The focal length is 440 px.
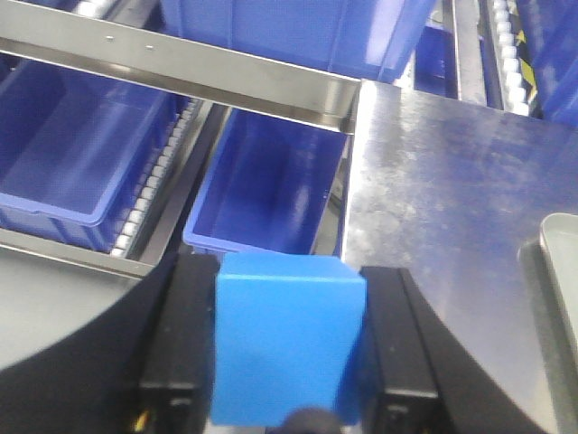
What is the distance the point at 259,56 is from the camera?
51.3cm

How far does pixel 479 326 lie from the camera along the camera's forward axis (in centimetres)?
34.2

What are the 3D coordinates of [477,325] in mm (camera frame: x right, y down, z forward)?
(152, 97, 343)

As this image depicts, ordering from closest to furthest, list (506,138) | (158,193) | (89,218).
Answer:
(506,138) < (89,218) < (158,193)

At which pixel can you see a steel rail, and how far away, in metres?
[181,63], 0.537 metres

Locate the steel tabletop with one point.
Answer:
[442,181]

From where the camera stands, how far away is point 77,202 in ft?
3.41

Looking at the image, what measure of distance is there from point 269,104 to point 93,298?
87.1 cm

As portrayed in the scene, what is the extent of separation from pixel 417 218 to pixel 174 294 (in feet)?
1.11

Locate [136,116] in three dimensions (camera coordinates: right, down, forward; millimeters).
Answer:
(-367, -211, 1166)

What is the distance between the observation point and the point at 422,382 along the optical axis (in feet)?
0.25

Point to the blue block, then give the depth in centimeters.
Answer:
(287, 339), 9.9 centimeters

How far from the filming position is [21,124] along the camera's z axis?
1085 millimetres

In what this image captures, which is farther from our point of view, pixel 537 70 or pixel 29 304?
pixel 29 304

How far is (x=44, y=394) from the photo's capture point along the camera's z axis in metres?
0.06

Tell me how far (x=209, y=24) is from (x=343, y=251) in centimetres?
30.4

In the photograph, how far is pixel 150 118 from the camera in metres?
0.97

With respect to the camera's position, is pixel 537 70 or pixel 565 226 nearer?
pixel 565 226

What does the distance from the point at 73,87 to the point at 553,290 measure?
3.853 feet

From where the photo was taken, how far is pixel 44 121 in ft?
3.77
